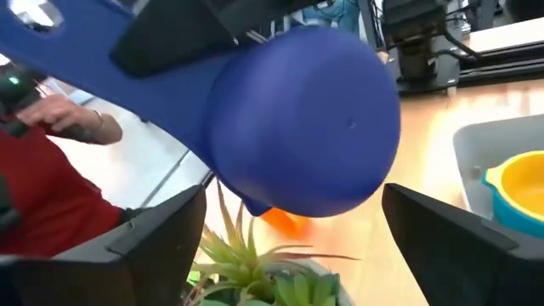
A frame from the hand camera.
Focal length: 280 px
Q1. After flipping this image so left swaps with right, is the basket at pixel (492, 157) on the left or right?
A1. left

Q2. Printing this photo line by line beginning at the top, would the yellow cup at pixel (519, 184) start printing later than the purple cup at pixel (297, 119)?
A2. yes

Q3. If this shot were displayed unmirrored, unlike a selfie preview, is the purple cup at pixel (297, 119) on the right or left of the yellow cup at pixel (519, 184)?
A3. left

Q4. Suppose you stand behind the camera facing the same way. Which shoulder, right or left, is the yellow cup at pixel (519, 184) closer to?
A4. right

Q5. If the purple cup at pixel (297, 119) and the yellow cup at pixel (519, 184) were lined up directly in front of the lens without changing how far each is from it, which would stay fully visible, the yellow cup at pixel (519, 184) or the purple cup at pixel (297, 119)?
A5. the purple cup

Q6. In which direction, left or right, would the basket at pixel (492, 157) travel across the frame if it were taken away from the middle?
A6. right

